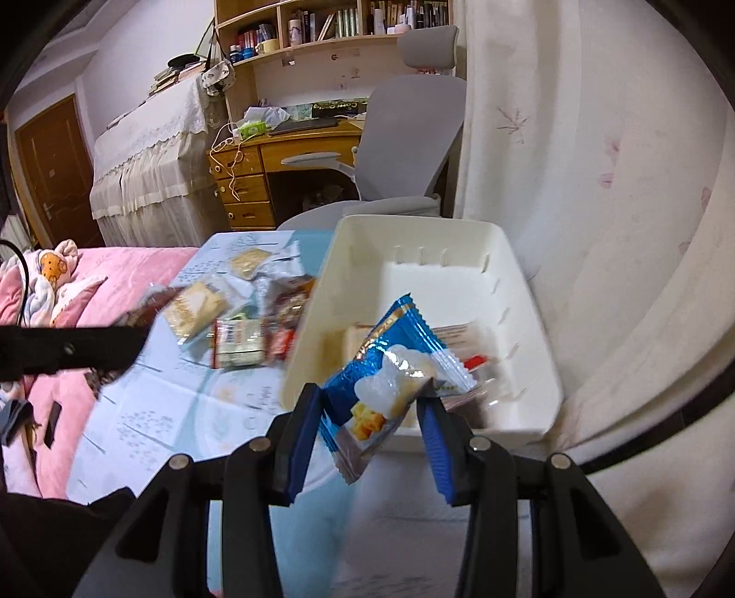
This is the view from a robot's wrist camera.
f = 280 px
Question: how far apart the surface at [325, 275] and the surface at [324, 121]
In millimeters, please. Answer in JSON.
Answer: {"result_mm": 1230}

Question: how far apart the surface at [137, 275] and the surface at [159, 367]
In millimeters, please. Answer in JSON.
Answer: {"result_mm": 660}

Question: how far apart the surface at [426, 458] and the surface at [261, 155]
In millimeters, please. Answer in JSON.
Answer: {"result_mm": 1358}

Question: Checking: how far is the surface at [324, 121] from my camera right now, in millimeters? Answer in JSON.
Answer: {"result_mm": 1136}

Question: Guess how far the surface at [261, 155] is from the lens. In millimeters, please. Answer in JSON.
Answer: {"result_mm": 1099}

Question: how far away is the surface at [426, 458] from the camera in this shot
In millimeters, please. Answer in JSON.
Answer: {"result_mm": 259}

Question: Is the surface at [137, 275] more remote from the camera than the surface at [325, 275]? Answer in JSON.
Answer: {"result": true}

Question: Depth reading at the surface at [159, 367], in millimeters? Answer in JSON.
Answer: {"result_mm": 345}

